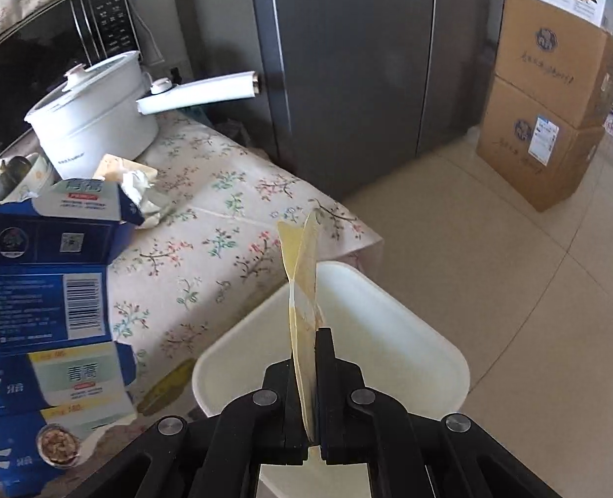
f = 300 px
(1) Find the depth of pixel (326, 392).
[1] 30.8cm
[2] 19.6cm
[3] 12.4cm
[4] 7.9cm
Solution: [4] 7.9cm
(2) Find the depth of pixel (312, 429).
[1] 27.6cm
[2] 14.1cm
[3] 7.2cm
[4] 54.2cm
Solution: [3] 7.2cm
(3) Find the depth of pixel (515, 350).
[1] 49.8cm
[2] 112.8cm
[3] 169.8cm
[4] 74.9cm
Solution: [1] 49.8cm
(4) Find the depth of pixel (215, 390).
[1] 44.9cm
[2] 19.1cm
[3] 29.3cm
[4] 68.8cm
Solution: [3] 29.3cm
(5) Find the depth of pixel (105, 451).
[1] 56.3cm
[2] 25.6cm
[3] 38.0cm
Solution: [2] 25.6cm
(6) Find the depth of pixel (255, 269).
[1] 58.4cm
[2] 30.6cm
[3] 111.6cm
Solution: [2] 30.6cm
